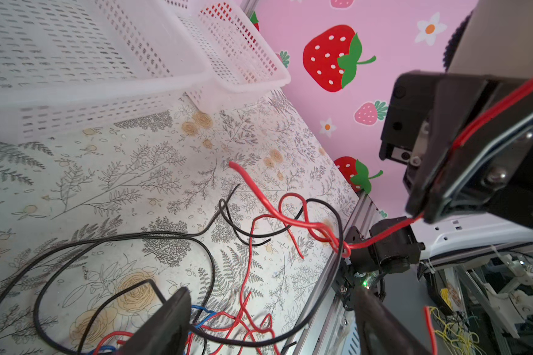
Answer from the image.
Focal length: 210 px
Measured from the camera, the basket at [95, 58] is 31.5 centimetres away.
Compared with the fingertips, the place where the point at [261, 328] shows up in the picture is lower.
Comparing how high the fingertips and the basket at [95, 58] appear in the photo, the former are lower.
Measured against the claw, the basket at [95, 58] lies left.
